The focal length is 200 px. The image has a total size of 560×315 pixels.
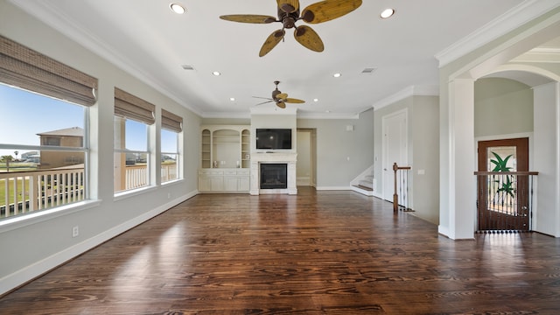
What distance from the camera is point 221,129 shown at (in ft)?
21.9

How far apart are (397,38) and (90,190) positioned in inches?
177

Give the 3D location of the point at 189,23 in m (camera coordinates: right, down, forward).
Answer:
(-1.03, -1.53, 2.24)

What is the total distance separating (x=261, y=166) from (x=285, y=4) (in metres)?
5.20

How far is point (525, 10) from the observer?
2.01 metres

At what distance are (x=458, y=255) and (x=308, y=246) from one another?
1796 mm

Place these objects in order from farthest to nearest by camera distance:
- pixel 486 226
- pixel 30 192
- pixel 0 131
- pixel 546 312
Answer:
pixel 486 226
pixel 30 192
pixel 0 131
pixel 546 312

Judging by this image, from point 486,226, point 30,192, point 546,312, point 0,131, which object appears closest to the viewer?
point 546,312

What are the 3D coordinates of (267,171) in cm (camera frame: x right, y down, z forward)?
(-42, 48, 650)

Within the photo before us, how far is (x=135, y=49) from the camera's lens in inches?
110

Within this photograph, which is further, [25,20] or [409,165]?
[409,165]

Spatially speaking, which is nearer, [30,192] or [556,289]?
[556,289]

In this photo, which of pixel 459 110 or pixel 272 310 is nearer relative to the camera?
pixel 272 310

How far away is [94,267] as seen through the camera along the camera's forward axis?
7.00ft

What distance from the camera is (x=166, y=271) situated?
206 centimetres

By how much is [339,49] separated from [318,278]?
9.46 feet

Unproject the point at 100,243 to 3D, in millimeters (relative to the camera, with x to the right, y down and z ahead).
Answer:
(-2409, 1155, 2635)

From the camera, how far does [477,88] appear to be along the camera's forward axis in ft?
14.0

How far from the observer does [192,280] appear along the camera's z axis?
1912 millimetres

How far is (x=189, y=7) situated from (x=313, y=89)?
3.02m

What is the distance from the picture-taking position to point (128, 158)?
12.4 feet

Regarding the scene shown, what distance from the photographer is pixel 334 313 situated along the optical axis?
1509 millimetres

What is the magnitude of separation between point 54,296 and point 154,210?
2.33 metres
